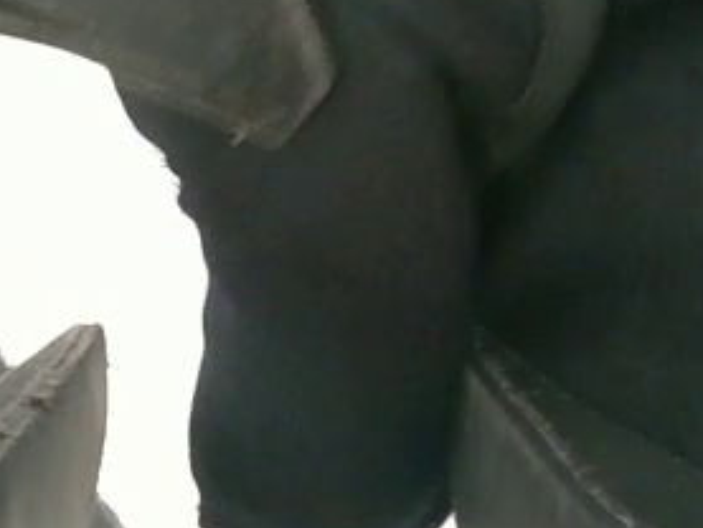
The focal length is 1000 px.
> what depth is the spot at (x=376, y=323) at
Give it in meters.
0.121 meters
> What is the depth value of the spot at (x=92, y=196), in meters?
0.193 meters
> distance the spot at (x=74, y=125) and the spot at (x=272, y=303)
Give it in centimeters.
8.6 centimeters
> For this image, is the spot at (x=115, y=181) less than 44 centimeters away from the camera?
yes
